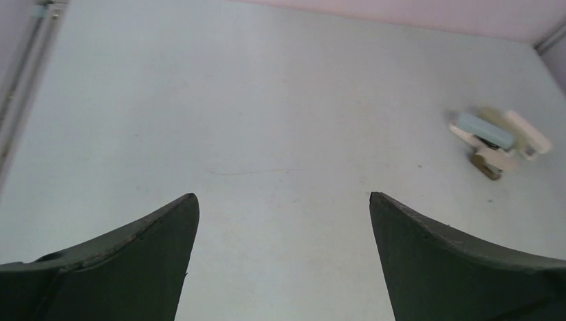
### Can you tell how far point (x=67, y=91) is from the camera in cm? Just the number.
44.4

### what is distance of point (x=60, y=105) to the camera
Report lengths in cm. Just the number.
43.3

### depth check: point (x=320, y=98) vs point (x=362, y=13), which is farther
point (x=362, y=13)

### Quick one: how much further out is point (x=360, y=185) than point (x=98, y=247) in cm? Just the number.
39.6

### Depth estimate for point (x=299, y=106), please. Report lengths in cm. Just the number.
52.3

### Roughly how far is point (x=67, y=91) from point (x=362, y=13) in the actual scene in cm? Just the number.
60.6

